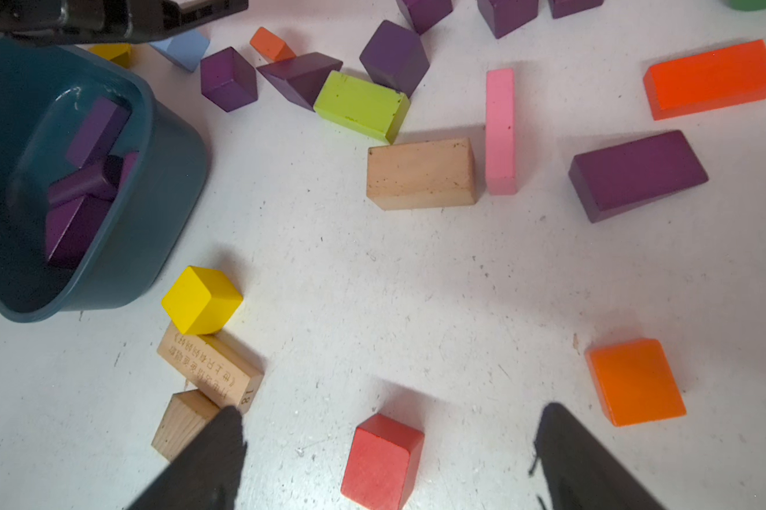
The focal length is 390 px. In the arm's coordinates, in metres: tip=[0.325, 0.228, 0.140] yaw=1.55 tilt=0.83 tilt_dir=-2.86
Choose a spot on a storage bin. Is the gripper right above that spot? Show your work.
Storage bin: at (180, 161)
Going straight down, the gripper lands at: (464, 382)
Offset right in the image ≈ -0.187 m
Offset up in the image ≈ 0.132 m
Image right, in the arm's axes = (cos(yaw), sin(yaw)) = (cos(1.55), sin(1.55)) = (0.021, 1.000)
Image up, in the arm's axes = (-sin(yaw), cos(yaw)) = (-1.000, 0.021)
Move = offset right × image right + offset up × image up = -0.187 × (0.021, 1.000) + 0.132 × (-1.000, 0.021) = (-0.136, -0.184) m
Target = tip + move = (0.325, 0.228) + (-0.136, -0.184) = (0.189, 0.044) m
Distance to move = √((-0.136)² + (-0.184)²) = 0.229 m
Lined up (within 0.02 m)? 0.229 ≥ 0.02, so no
